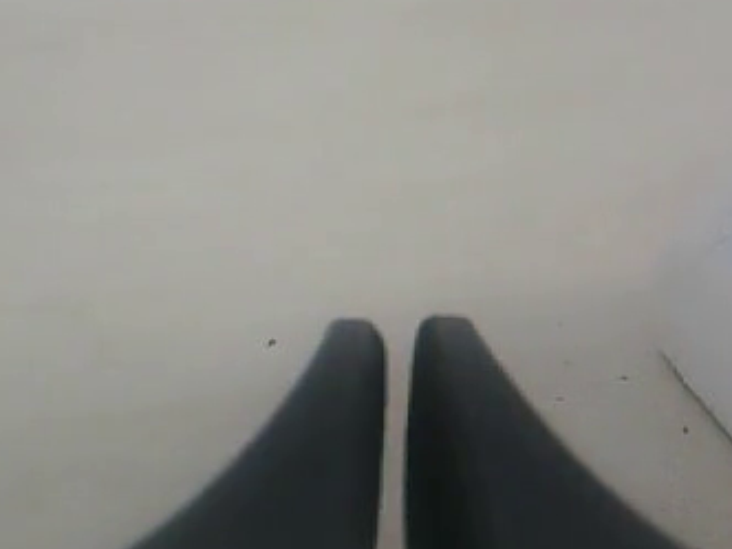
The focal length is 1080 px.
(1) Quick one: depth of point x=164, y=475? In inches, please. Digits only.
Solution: 14.2
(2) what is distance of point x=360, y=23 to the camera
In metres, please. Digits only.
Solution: 0.618
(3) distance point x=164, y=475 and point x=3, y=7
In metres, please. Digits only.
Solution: 0.378
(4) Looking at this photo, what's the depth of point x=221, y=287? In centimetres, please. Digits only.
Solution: 43.2
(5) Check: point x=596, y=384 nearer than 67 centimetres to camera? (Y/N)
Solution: Y.
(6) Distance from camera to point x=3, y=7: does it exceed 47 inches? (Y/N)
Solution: N.
